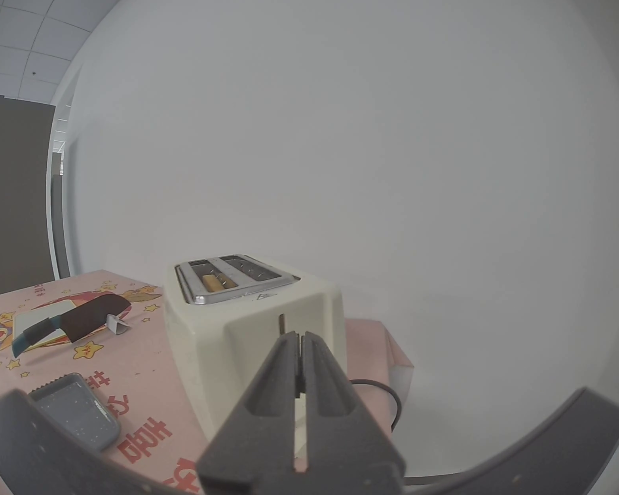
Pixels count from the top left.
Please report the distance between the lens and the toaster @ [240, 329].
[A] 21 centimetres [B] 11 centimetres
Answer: B
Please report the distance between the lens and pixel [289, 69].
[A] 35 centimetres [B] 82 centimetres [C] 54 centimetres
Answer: A
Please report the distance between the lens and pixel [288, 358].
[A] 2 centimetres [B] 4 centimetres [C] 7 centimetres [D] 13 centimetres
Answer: C
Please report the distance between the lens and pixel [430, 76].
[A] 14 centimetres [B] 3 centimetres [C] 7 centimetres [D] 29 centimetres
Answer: D
